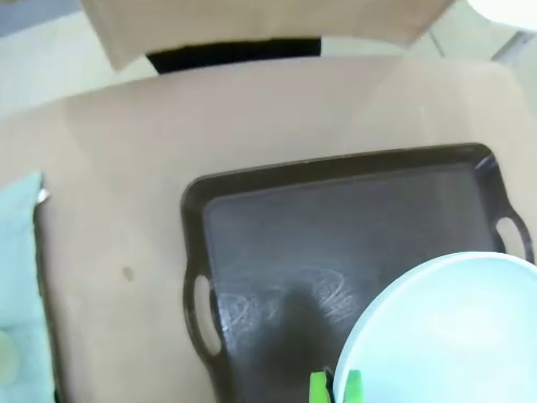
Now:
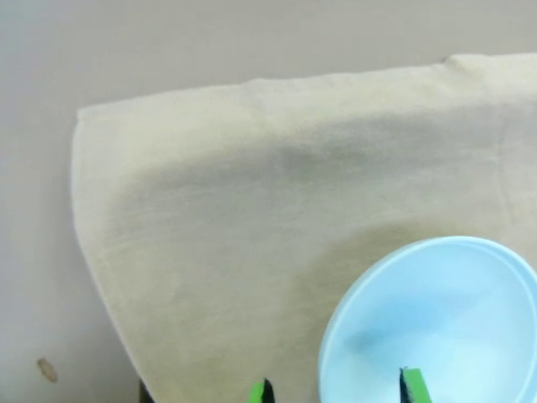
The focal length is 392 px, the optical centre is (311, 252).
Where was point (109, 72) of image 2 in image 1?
[157, 137]
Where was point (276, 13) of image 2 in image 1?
[232, 115]
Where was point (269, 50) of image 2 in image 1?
[228, 132]
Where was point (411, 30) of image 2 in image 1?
[297, 121]
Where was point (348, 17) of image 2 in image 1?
[265, 117]
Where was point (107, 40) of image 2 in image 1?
[157, 122]
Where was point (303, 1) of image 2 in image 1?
[244, 109]
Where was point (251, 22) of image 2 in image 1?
[220, 119]
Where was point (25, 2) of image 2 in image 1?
[116, 96]
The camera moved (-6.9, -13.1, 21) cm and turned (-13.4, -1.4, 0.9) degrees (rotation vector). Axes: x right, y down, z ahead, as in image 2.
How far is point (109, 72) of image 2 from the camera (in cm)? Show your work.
In image 1: (157, 137)
Lens distortion: too large to triangulate
Depth by eye ≈ 16.1 cm
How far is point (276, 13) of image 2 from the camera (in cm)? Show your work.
In image 1: (232, 115)
Lens distortion: too large to triangulate
Depth by eye ≈ 17.9 cm
